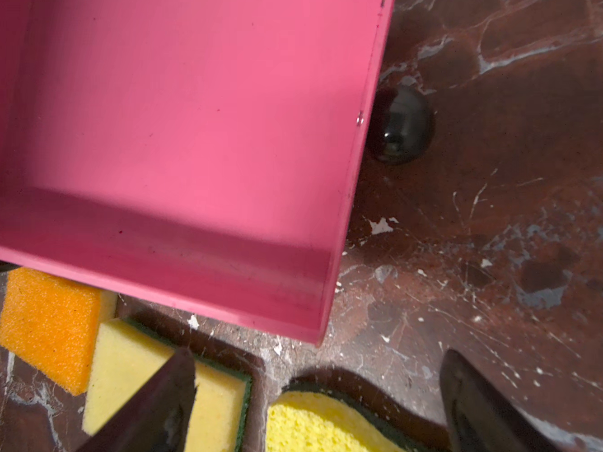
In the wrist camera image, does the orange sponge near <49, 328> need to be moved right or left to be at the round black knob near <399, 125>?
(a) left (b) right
b
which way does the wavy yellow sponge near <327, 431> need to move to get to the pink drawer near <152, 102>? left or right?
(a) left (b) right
a
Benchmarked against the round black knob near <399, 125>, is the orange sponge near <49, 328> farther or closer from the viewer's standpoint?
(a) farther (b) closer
a
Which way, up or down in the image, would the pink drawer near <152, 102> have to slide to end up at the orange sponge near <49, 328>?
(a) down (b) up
a
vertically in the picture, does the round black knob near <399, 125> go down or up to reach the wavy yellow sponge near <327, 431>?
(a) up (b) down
b
